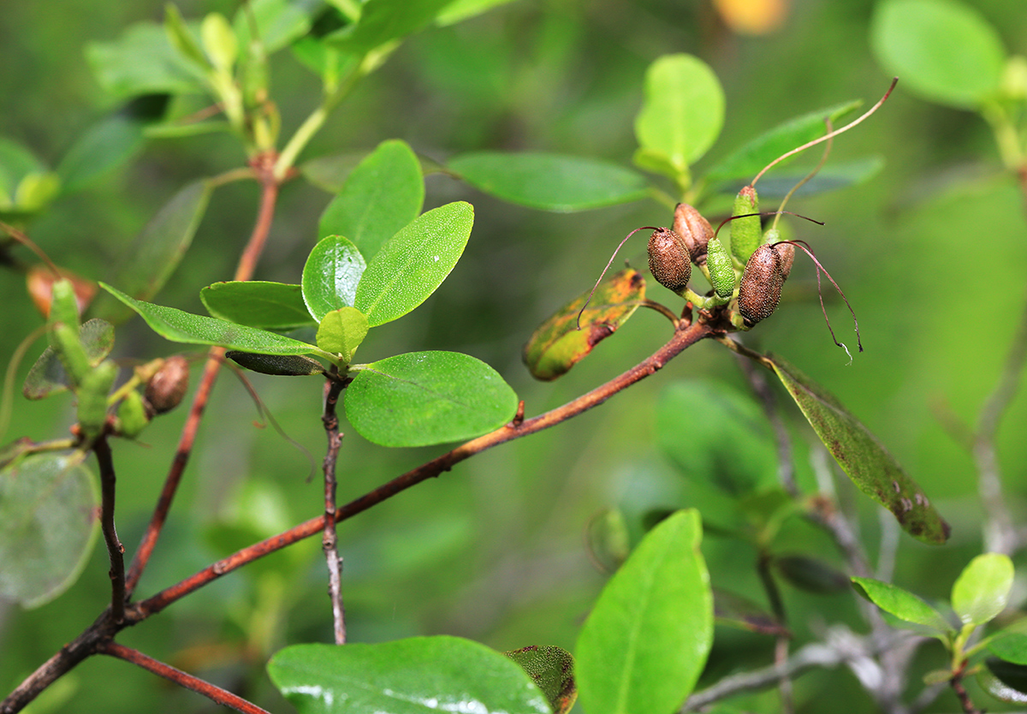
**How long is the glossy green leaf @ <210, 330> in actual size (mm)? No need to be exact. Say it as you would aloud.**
Twenty-six millimetres.

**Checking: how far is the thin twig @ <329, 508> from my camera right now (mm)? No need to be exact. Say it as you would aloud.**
One hundred thirty millimetres.

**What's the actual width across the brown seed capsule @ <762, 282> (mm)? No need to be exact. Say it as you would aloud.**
Five millimetres.

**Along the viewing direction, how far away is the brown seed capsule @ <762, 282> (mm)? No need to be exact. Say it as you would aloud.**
One hundred nineteen millimetres.

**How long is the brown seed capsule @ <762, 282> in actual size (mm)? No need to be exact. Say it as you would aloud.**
Ten millimetres.

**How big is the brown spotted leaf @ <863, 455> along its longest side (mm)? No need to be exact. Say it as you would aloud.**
Thirty-two millimetres.

